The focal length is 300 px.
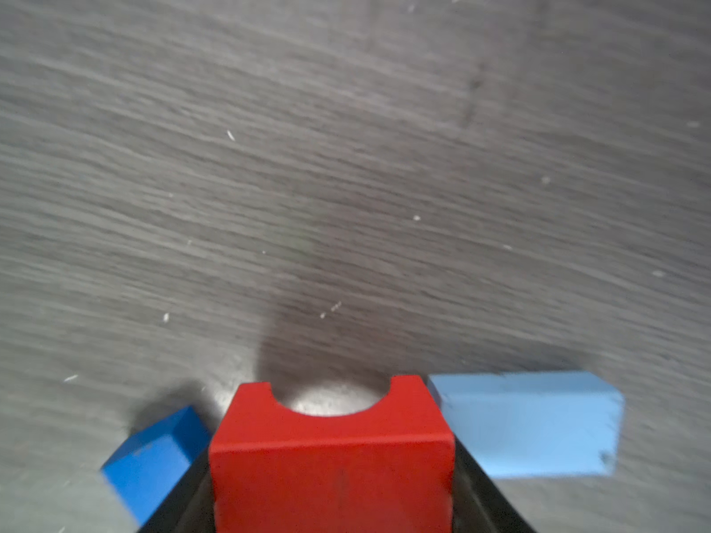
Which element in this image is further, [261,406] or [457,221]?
[457,221]

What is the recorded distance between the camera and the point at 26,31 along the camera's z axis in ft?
0.28

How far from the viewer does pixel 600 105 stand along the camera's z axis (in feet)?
0.32

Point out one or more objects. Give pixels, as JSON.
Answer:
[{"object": "red notched block", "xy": [332, 461]}]

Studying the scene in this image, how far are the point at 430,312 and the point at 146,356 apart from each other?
0.10 meters

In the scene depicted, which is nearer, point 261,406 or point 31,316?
point 261,406

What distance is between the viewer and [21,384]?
10.6 cm

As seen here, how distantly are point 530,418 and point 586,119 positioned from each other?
9.2 centimetres

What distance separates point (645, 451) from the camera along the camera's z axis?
121 mm

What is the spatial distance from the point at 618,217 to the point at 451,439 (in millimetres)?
92

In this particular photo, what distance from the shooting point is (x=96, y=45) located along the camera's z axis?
88 mm

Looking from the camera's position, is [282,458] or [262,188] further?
[262,188]

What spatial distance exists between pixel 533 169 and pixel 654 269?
0.06 metres

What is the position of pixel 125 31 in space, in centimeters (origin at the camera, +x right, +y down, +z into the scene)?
(-7.1, -6.7, 8.8)

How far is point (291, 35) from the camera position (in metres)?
0.09

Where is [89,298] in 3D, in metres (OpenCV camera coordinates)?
(-0.094, 0.010, 0.101)

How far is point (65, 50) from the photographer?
8.8 centimetres

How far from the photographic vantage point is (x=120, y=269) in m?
0.10
